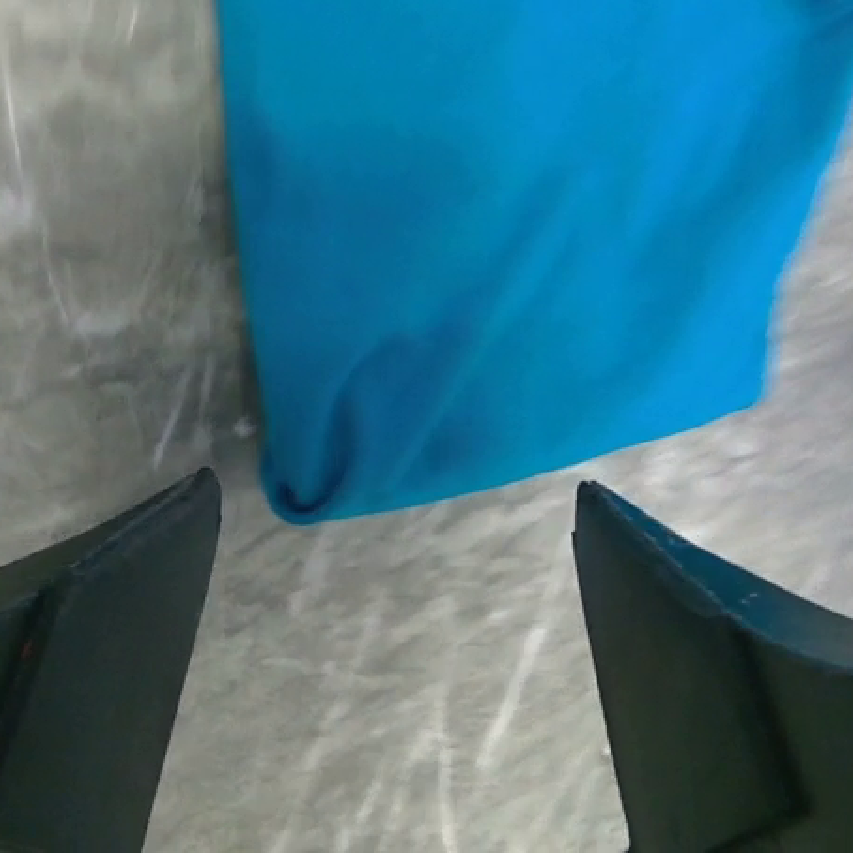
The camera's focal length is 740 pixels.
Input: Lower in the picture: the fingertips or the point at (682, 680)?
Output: The point at (682, 680) is lower in the picture.
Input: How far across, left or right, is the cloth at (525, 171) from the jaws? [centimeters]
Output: 3.3 cm to the right.
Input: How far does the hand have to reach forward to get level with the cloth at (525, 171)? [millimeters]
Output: 98 mm or so.
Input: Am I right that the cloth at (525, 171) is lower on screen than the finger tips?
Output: No.
